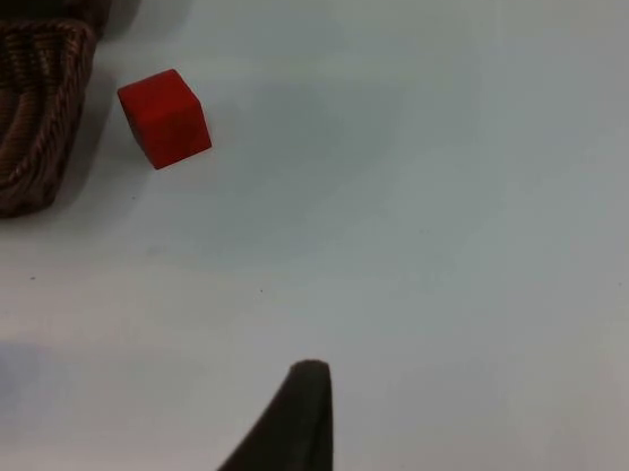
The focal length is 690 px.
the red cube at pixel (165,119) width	6 cm
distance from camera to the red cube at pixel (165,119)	52 cm
